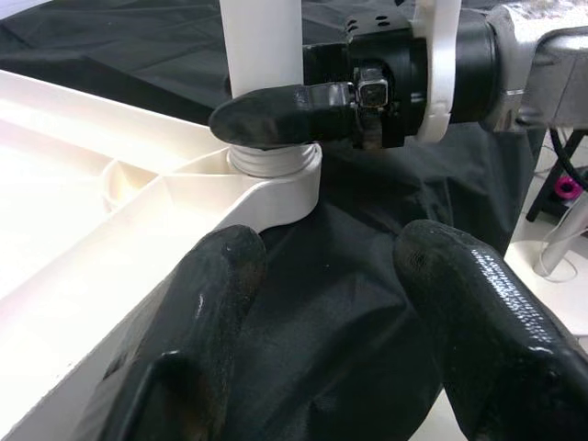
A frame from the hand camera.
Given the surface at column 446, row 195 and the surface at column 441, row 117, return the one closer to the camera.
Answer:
the surface at column 441, row 117
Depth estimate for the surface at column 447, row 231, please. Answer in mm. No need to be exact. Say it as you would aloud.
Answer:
eighty-three millimetres
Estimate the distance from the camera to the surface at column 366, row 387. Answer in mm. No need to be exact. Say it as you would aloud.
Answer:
one hundred sixty-four millimetres
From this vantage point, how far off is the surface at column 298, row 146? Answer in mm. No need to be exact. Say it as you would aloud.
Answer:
one hundred eighty-four millimetres
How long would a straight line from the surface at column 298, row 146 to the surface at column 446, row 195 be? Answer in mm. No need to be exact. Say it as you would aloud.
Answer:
one hundred sixteen millimetres
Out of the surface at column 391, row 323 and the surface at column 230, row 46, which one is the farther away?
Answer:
the surface at column 391, row 323
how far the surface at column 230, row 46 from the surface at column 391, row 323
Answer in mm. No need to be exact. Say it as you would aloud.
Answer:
one hundred forty-seven millimetres
